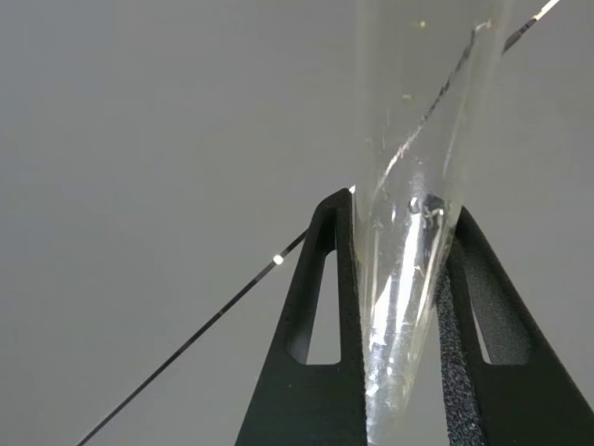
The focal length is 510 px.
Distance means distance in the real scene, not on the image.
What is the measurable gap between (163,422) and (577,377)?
1.204ft

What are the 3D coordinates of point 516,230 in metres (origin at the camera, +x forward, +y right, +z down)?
(0.354, 0.160, 0.005)

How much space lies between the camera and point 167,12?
38.4 cm

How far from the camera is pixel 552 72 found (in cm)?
32.2

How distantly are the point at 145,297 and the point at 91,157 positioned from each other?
4.97 inches

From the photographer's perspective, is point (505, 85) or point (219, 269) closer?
point (505, 85)

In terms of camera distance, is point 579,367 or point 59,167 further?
point 59,167

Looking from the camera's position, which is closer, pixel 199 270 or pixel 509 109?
pixel 509 109

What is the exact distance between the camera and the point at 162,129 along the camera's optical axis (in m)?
0.41

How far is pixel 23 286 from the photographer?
1.594 feet

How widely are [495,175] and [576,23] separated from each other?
11.1 centimetres

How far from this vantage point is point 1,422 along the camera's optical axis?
1.747 ft

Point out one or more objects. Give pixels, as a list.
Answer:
- tube [413, 183]

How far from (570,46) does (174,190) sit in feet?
1.02

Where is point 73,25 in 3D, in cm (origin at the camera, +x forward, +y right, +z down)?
(40.8, -17.1, -15.2)

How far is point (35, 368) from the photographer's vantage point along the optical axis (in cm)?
50.6

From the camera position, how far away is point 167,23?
15.24 inches

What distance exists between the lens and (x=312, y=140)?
379mm
